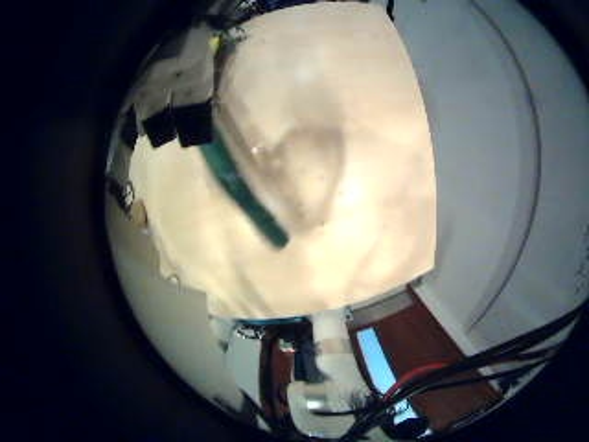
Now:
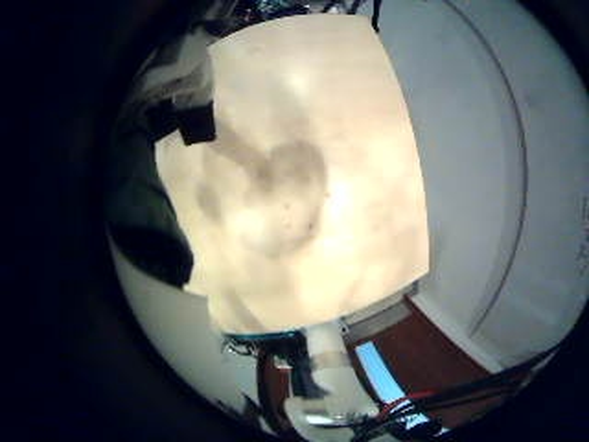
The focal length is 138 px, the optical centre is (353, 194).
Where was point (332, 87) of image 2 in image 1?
[345, 72]
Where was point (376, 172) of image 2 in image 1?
[389, 160]
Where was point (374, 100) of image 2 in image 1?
[389, 86]
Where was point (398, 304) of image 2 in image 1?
[401, 293]
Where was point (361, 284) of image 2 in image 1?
[368, 271]
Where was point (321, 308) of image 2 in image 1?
[328, 293]
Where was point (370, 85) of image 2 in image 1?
[385, 71]
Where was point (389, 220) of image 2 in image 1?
[399, 209]
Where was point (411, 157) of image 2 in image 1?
[425, 146]
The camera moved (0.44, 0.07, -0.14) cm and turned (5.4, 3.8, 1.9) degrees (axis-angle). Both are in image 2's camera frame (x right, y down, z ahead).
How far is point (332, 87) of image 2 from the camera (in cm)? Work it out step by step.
Same point in image 1: (345, 72)
Lens distortion: too large to triangulate
Depth ~ 21.5 cm
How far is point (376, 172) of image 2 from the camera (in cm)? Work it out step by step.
Same point in image 1: (389, 160)
Lens distortion: small
With the camera's turn undone = (389, 160) rotated by (-5.4, -3.8, -1.9) degrees = (378, 173)
Disparity in x = 378 - 376 = 2 px, too small to triangulate
Depth ~ 26.0 cm
